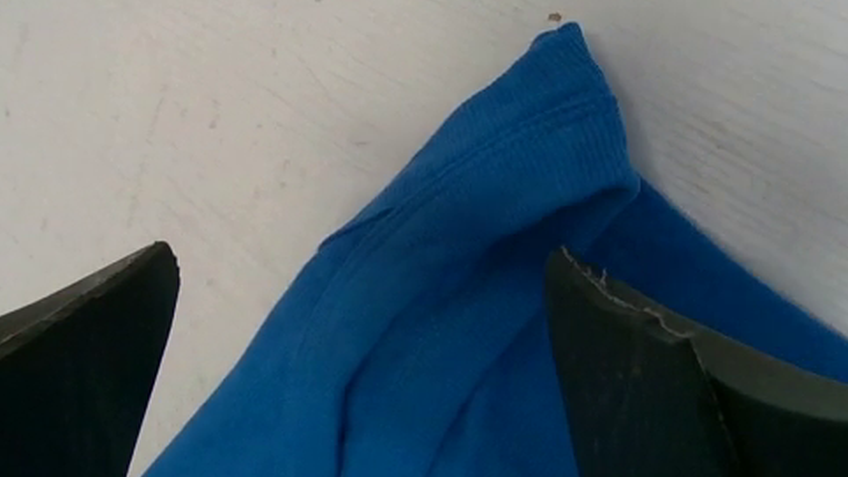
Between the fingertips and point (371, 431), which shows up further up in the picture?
The fingertips.
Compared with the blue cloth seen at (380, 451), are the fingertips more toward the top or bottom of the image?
Top.
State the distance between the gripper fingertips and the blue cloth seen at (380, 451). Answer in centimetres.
~10.1 cm.
